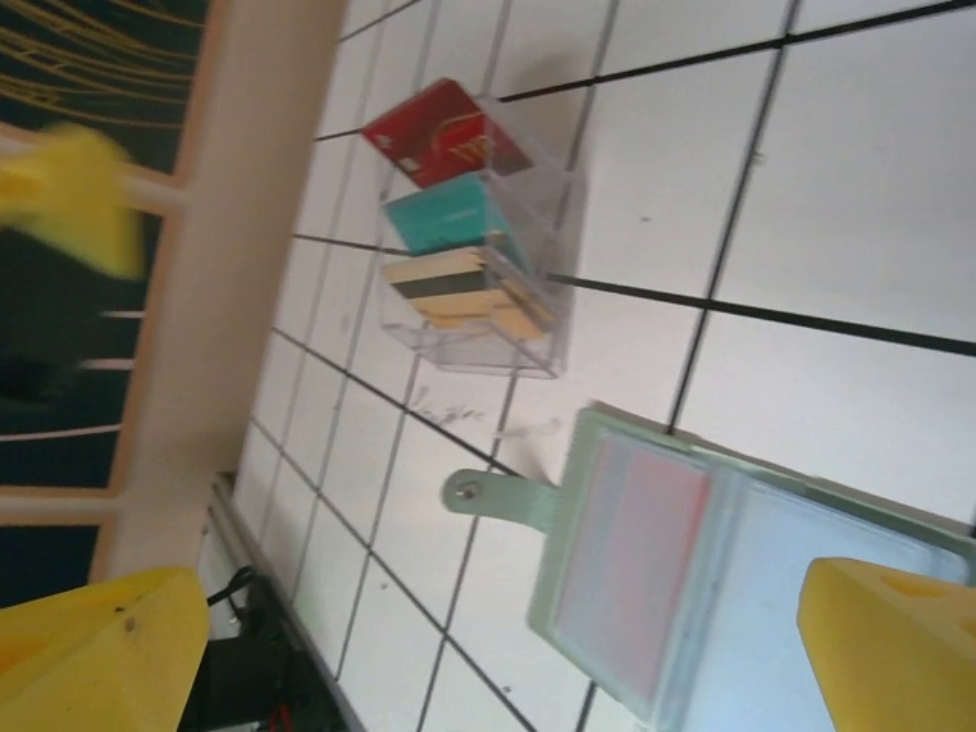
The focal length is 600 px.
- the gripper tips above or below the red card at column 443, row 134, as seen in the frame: below
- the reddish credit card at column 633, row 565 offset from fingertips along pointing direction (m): 0.11
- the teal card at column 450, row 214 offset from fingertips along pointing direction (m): 0.22
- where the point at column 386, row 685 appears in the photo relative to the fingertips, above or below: below
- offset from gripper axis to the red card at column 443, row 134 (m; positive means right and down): [-0.02, -0.05]
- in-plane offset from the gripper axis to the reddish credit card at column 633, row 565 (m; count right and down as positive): [0.05, 0.10]
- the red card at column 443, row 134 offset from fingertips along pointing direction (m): 0.24
